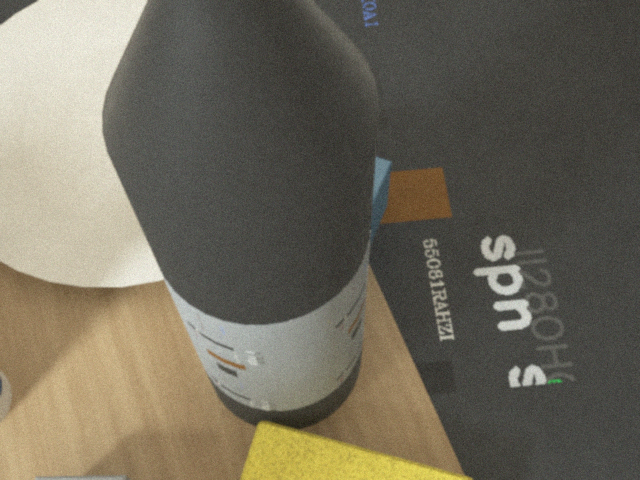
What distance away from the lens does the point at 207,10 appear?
200 millimetres

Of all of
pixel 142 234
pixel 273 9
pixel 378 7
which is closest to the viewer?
pixel 273 9

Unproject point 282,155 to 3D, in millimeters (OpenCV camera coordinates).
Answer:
(-11, -24, 229)

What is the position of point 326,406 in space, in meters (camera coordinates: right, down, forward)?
(0.003, 0.087, 0.428)

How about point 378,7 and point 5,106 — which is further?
point 378,7

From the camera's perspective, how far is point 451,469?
0.433 meters

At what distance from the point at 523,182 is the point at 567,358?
0.117 meters

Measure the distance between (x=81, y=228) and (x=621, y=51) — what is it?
1.245 ft

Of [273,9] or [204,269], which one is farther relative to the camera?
[204,269]

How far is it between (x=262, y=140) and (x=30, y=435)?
296 mm

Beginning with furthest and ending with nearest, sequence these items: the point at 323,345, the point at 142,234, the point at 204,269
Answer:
the point at 142,234, the point at 323,345, the point at 204,269

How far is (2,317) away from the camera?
479 mm

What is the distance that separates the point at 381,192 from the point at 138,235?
0.489ft

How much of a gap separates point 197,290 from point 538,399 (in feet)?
0.787

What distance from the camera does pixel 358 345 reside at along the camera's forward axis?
404mm

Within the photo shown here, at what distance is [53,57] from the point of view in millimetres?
560

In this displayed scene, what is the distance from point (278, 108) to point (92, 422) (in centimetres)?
28.9

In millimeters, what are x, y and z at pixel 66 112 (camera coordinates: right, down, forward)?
(-168, -85, 543)

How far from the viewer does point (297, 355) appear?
343 mm

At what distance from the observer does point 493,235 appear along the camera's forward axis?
0.498 metres

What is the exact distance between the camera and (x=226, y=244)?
24.9cm

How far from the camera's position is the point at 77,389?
458 millimetres

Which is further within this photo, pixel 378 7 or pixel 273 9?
pixel 378 7
